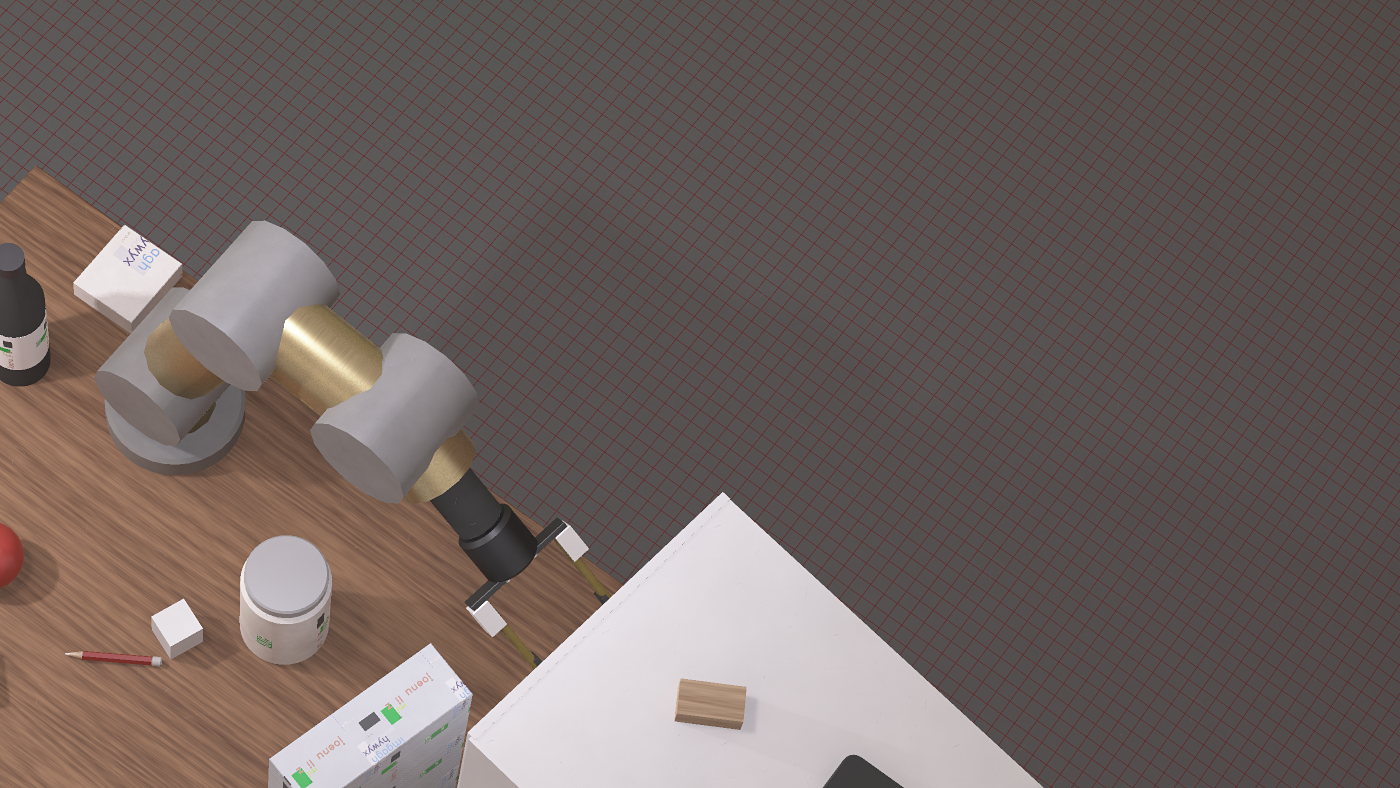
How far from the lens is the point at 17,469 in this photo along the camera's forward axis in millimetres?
3619

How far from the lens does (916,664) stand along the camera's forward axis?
182.29 inches

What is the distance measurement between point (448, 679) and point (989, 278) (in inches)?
70.02

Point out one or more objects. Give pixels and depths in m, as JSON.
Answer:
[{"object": "box", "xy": [128, 279], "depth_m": 3.686}]

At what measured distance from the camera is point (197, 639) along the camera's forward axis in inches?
139.88

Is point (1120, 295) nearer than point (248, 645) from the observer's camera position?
No

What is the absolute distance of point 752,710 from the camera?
3.066 meters

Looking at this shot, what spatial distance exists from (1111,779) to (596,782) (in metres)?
1.693

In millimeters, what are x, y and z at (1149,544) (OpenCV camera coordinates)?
(582, 195, 4738)

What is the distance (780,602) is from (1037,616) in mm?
1613

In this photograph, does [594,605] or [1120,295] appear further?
[1120,295]

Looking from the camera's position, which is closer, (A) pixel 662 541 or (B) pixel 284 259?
(B) pixel 284 259

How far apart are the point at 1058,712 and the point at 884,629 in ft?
0.797

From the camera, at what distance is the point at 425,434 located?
3.277 meters

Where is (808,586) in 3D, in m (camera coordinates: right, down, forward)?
(0.092, 0.164, 3.119)

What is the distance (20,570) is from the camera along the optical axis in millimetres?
3547

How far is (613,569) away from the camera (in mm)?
4634

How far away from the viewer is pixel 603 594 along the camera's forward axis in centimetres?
344.5
